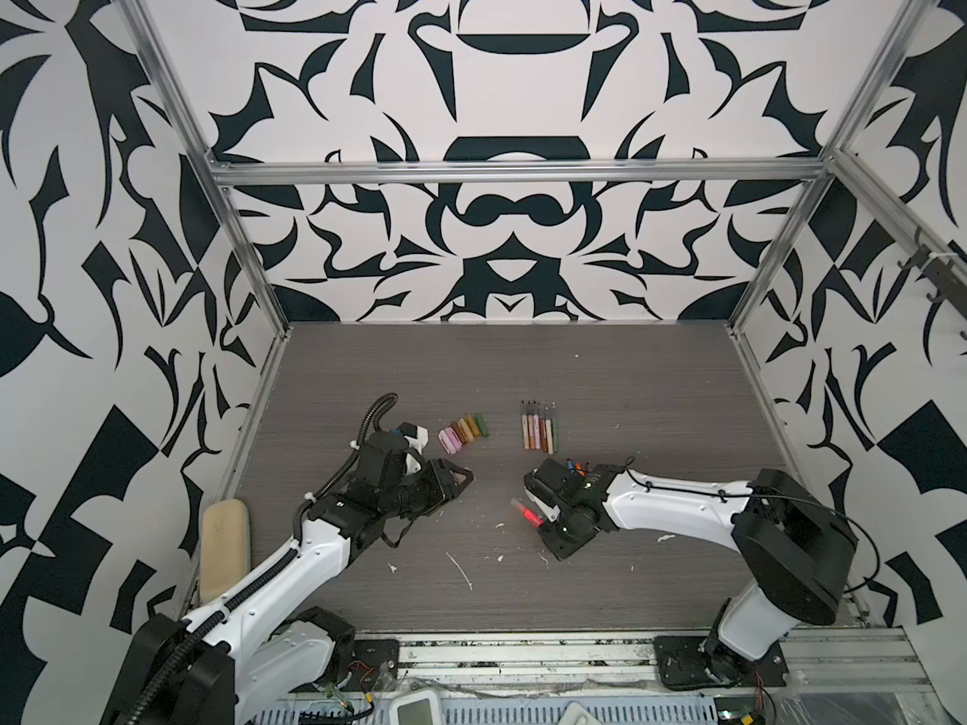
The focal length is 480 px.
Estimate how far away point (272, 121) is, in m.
0.886
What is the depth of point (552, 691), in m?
0.732
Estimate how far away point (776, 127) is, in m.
0.904
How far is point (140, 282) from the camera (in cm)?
78.3
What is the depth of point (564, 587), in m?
0.829
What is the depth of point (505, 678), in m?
0.743
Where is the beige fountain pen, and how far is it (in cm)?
(524, 423), 103.6 cm
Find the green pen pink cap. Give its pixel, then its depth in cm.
(556, 429), 102.5 cm
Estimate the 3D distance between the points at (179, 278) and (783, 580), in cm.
102.2
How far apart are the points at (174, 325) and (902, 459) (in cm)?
127.2
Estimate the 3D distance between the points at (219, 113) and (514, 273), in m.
0.667
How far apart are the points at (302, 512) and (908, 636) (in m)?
0.959
